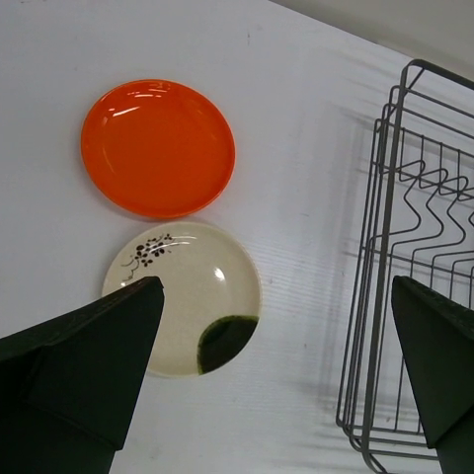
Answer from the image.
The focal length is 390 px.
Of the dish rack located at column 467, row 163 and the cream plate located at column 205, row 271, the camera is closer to the cream plate.
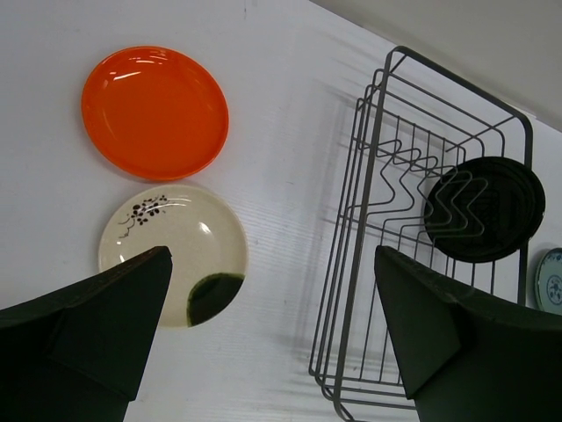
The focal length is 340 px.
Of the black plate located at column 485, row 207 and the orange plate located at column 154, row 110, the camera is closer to the orange plate.
